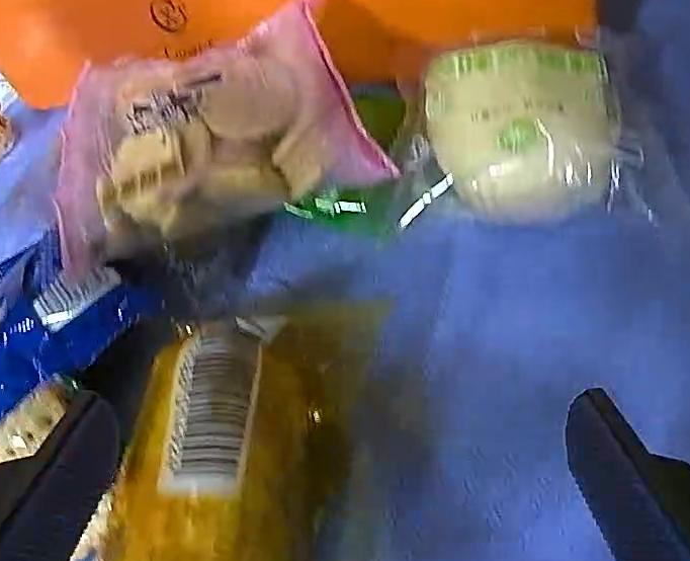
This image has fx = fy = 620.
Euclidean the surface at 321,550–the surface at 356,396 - 4.5 cm
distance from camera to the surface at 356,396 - 17.7 cm
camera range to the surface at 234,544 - 12.4 cm
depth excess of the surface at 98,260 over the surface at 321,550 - 2.4 cm
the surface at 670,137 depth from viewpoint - 18.2 cm
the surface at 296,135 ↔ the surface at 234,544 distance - 10.7 cm
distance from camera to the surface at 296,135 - 16.9 cm
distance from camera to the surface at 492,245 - 18.9 cm
